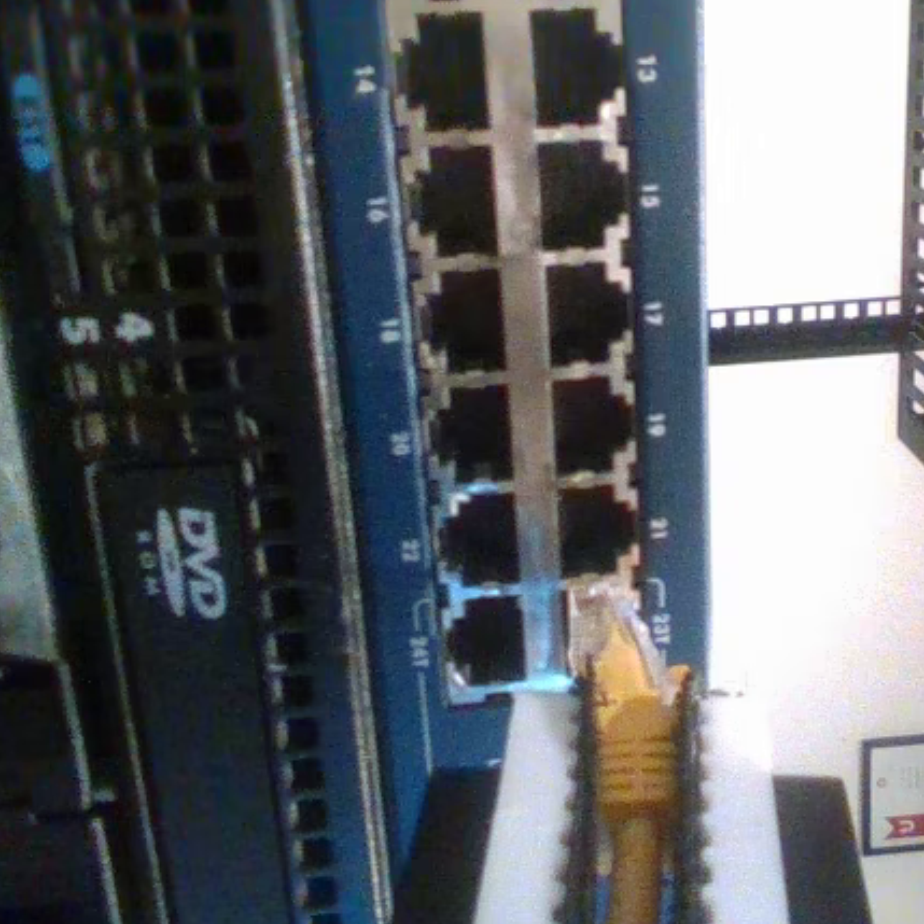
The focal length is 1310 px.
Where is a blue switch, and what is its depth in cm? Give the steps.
Position in the image: (358, 250)
Edges: (343, 400), (708, 372)
Span in pixels = sqrt((708 - 343)^2 + (400 - 372)^2) = 366 px
Physical span: about 4.4 cm
Depth = focal length * physical span / span in pixels = 1310 * 4.4 / 366 = 15.7 cm
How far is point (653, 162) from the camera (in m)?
0.151
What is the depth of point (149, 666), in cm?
15.0
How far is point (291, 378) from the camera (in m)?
0.143
